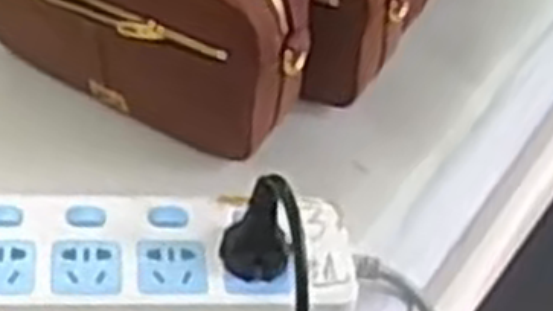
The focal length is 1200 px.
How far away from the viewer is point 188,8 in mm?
599

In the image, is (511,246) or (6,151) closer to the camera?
(6,151)

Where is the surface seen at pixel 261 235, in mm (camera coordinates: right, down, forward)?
(-7, 38, 566)

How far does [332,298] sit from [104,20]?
18.4cm

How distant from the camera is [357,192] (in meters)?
0.659

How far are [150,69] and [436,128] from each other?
0.178 meters

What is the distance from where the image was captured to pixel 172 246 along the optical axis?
581 mm

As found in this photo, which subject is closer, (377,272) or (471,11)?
(377,272)

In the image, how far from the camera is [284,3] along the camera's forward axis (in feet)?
1.971

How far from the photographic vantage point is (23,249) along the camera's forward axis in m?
0.567

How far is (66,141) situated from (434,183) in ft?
0.710

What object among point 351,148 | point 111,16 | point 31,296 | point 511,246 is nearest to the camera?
point 31,296

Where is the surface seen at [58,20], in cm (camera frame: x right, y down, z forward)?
(-11.8, -7.3, 64.2)

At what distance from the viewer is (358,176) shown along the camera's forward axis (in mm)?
669

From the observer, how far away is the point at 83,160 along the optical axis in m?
0.694

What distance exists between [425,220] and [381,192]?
0.028m

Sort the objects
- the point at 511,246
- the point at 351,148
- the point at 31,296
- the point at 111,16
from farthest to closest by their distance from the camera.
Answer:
1. the point at 511,246
2. the point at 351,148
3. the point at 111,16
4. the point at 31,296

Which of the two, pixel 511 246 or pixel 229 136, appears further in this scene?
pixel 511 246

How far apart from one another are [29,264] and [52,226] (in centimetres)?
2.6

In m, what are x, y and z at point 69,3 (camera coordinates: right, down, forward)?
(-0.109, -0.080, 0.626)

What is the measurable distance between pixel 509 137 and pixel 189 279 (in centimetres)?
23.5

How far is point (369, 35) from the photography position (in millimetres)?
655

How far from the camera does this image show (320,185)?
66.5 cm
